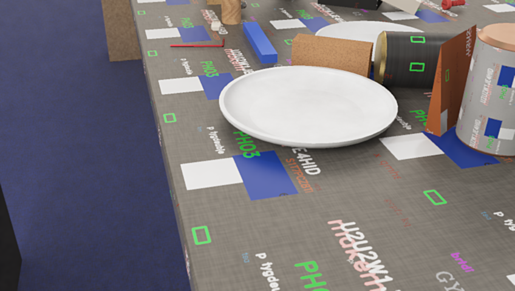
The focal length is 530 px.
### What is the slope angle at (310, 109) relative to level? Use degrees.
0 deg.

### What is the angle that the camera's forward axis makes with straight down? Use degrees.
60 deg.

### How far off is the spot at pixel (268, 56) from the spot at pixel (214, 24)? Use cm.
16 centimeters.

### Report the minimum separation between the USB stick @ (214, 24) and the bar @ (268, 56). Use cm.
3 centimeters.

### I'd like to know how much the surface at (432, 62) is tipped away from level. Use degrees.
71 deg.

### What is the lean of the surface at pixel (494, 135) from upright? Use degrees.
0 deg.

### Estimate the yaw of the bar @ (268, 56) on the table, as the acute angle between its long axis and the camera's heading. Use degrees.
12 deg.

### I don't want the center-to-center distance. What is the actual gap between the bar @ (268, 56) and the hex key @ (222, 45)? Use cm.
3 centimeters.

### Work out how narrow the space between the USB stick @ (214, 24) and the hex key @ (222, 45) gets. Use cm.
4 centimeters.

